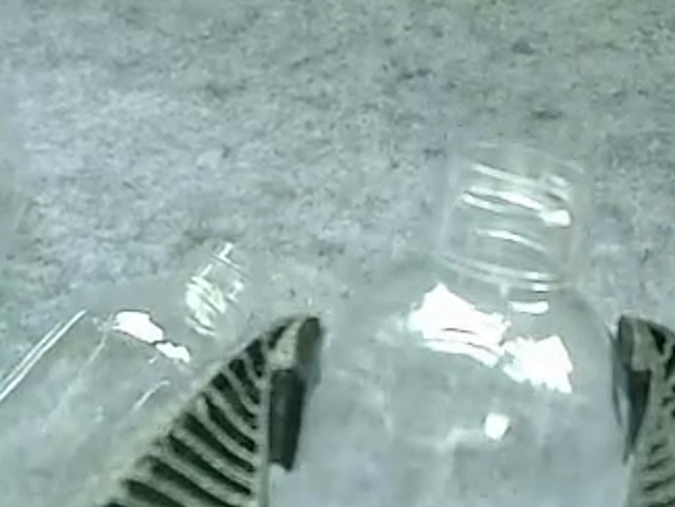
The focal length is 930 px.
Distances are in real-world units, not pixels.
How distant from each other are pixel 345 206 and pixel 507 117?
53mm

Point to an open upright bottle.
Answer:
(497, 287)

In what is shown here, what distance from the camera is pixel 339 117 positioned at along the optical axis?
0.871 feet

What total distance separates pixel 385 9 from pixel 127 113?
3.27 inches

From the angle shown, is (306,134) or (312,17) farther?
(312,17)

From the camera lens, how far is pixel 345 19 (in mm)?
288

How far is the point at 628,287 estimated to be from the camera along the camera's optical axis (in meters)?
0.223

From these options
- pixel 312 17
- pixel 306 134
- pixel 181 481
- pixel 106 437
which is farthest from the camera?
pixel 312 17

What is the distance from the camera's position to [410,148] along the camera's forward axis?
25.7 cm

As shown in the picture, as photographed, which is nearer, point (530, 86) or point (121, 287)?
point (121, 287)

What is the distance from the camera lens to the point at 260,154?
261mm

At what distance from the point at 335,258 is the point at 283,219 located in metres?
0.019

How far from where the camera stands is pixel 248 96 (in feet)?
0.900

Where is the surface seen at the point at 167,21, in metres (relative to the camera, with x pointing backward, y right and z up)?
(-0.296, -0.053, 0.072)

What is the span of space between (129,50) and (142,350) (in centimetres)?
10.4

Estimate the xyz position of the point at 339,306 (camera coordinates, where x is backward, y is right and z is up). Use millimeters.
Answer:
(-231, 1, -13)

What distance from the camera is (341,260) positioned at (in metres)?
0.239

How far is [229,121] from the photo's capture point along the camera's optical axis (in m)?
0.270
